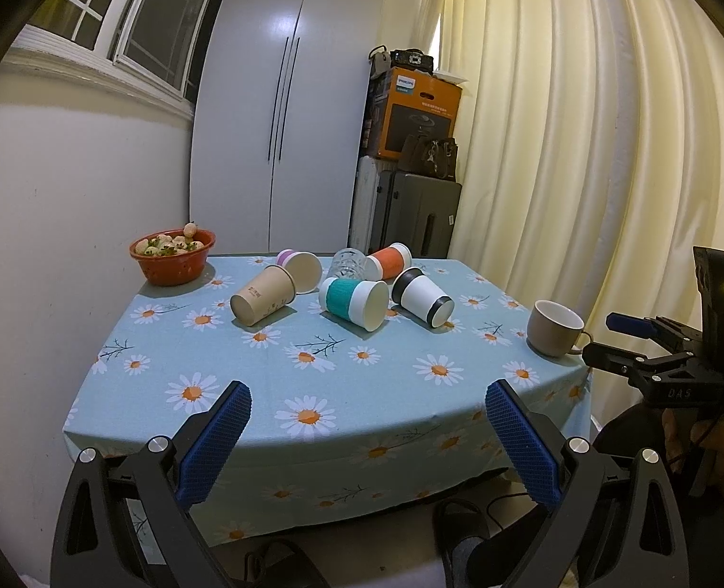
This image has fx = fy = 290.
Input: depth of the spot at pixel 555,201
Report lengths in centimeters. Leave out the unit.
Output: 91.7
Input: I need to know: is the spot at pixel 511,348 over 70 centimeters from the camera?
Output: No
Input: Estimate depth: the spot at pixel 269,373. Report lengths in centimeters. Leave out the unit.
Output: 32.4
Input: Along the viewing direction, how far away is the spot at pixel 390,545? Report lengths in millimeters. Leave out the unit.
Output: 443
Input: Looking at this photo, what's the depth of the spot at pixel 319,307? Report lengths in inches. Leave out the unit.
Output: 19.1
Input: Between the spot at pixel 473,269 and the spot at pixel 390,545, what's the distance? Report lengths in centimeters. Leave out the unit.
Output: 126.7
